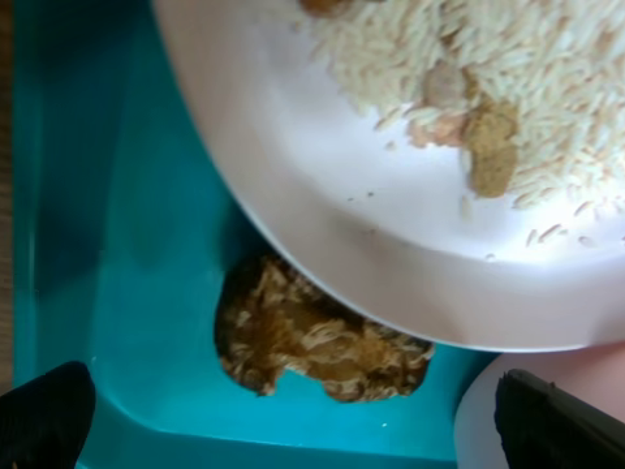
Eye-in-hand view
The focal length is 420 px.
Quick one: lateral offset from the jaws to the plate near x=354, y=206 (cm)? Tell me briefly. Close to 1.5 cm right.
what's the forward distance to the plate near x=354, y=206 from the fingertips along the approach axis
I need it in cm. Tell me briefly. About 2.4 cm along the axis.
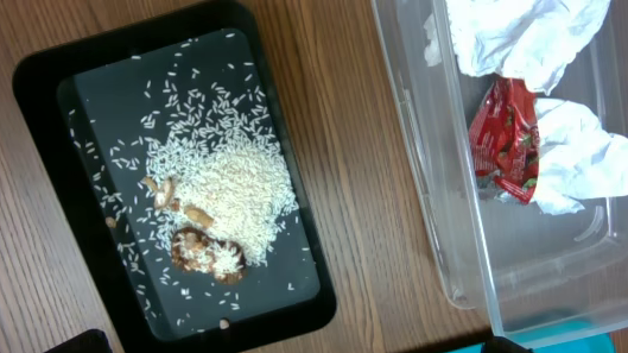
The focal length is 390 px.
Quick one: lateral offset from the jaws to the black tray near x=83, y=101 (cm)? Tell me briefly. Close to 17.7 cm left.
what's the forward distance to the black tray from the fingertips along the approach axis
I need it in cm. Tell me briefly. About 25.4 cm along the axis.
